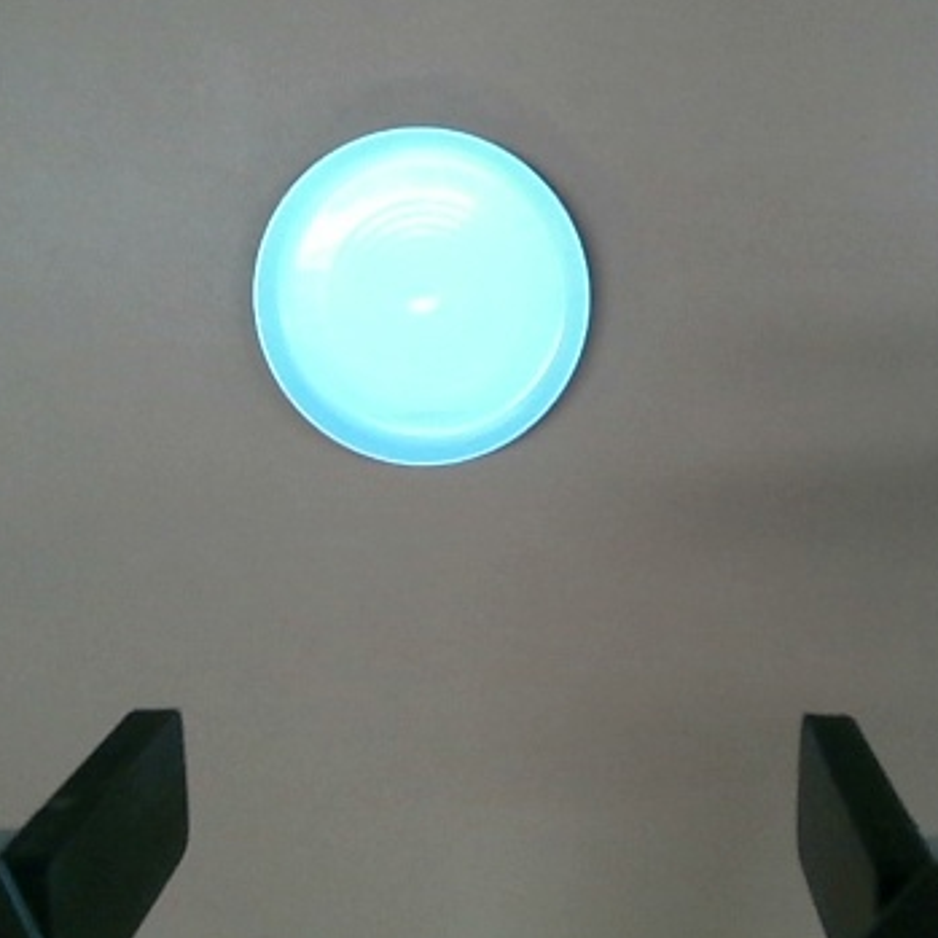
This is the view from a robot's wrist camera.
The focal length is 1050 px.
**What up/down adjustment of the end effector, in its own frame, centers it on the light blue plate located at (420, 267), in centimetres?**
8.8 centimetres up

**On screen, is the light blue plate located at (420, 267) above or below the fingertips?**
above

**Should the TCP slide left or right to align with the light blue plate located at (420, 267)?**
left

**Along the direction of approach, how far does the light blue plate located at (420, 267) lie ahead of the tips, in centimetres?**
~42.7 centimetres

